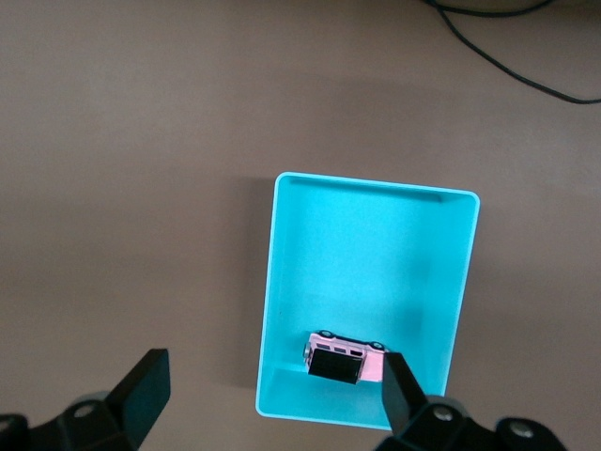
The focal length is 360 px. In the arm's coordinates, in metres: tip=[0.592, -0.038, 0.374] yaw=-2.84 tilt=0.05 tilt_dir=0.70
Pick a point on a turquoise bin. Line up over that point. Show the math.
Turquoise bin: at (370, 256)
Where the gripper would land: (304, 233)
Gap right in the picture ~ 0.097 m
Gap up in the picture ~ -0.034 m
Picture right, in the arm's axes = (cos(yaw), sin(yaw)) = (cos(-2.84), sin(-2.84)) = (-0.955, -0.297)
Picture up, in the arm's axes = (-sin(yaw), cos(yaw)) = (0.297, -0.955)
Move = gap right * picture right + gap up * picture up = 0.097 * (-0.955, -0.297) + (-0.034) * (0.297, -0.955) = (-0.103, 0.004) m
Target = tip + move = (0.592, -0.038) + (-0.103, 0.004) = (0.489, -0.034) m
Length of the move = sqrt((-0.103)**2 + 0.004**2) = 0.103 m
Lined up before the move (within 0.02 m)? 0.103 >= 0.02, so no
